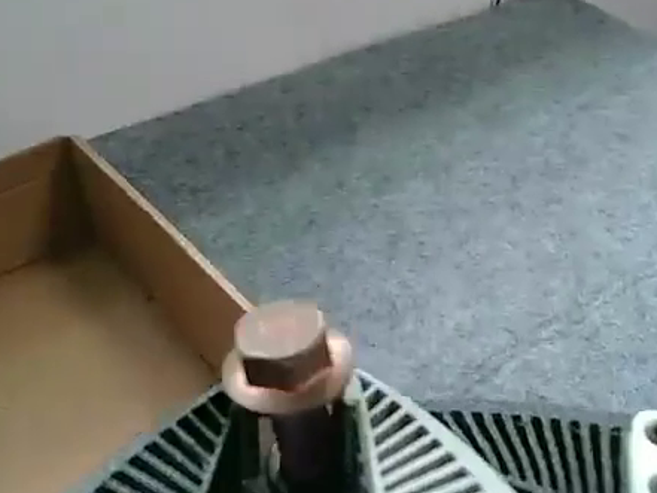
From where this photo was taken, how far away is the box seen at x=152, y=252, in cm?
30.8 cm

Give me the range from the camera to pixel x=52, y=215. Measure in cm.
35.3 cm

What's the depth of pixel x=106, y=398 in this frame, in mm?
288 mm

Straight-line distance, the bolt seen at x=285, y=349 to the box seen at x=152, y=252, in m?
0.220 m

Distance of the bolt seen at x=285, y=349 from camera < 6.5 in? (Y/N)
Y

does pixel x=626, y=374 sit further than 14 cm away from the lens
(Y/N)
Y

